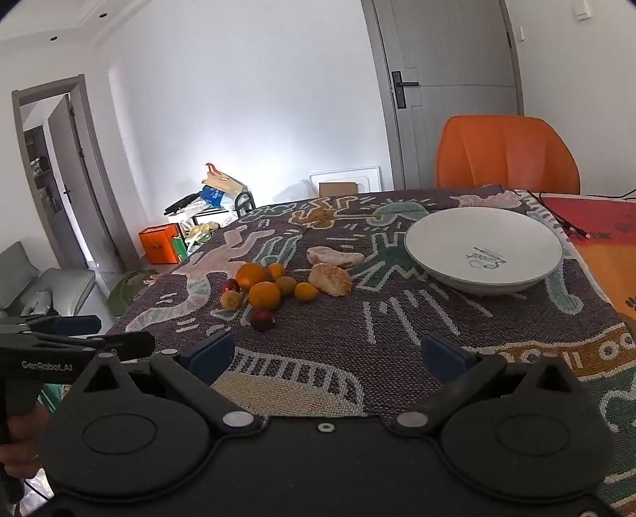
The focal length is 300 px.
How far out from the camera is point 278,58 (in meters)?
1.55

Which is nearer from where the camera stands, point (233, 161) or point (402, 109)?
point (402, 109)

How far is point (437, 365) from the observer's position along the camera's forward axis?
0.350ft

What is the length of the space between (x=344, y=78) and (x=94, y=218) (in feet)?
8.53

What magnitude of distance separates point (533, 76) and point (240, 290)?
173.5 cm

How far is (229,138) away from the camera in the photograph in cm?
190.6

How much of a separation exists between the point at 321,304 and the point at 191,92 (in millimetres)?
2180

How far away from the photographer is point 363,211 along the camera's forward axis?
56.0 centimetres

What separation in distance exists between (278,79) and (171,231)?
1493 millimetres

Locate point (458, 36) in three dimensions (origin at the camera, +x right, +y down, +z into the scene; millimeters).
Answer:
(761, -1308, 1216)

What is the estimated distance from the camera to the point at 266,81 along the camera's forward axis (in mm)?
1645

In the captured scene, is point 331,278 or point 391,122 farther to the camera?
point 391,122

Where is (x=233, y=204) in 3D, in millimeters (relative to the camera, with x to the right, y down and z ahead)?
(-615, -386, 1881)

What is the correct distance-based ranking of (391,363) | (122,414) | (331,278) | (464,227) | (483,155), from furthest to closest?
(483,155) > (464,227) > (331,278) > (391,363) > (122,414)

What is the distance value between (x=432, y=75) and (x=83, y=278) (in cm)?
228.1

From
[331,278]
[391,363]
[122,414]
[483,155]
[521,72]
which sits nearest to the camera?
[122,414]

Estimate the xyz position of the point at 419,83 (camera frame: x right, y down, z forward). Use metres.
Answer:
(0.542, -1.043, 1.436)

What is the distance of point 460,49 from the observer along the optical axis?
4.123 ft

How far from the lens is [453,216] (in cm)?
40.6

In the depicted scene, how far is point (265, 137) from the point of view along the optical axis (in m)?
1.85

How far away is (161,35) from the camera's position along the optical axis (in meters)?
1.55

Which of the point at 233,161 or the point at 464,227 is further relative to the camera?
the point at 233,161

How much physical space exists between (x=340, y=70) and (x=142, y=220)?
7.217 ft
